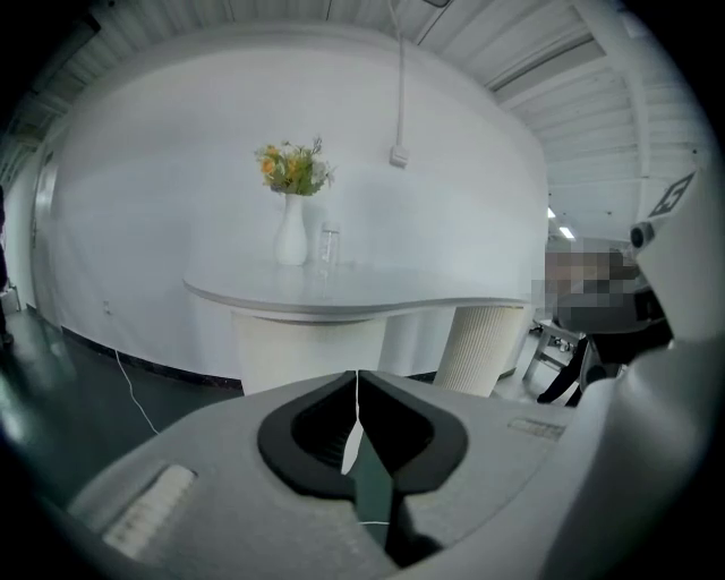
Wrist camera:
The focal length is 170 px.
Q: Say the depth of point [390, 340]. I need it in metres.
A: 0.952
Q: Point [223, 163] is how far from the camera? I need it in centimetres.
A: 54.9
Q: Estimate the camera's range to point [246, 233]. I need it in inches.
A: 25.8
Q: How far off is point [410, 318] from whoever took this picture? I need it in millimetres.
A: 957
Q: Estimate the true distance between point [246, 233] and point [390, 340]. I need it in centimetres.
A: 91.5
